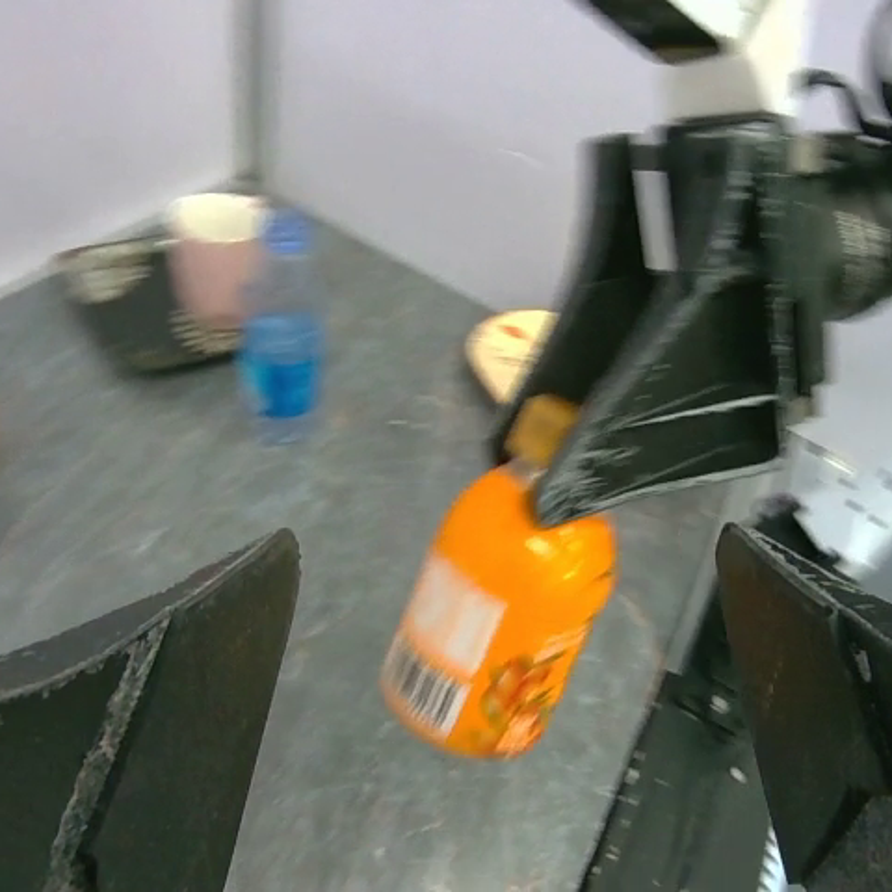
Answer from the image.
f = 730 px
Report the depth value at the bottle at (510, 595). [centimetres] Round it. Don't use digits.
Twenty-three centimetres
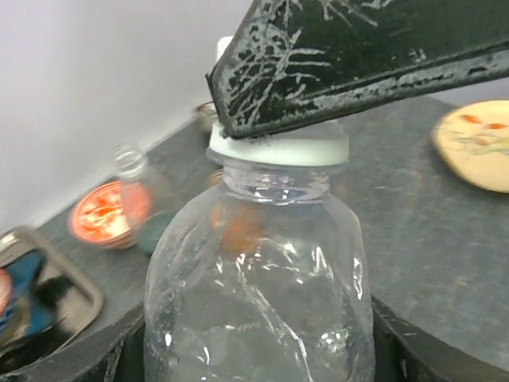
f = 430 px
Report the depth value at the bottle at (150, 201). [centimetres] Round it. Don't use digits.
Forty-three centimetres
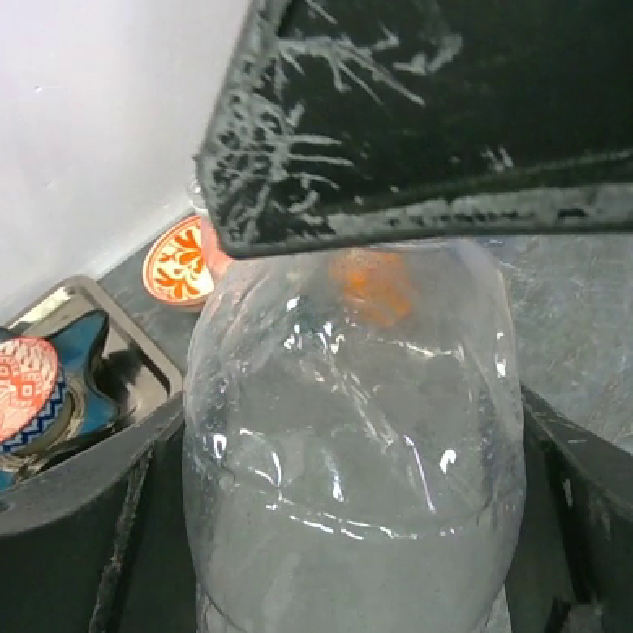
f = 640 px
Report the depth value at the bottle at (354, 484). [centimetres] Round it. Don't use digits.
Eight centimetres
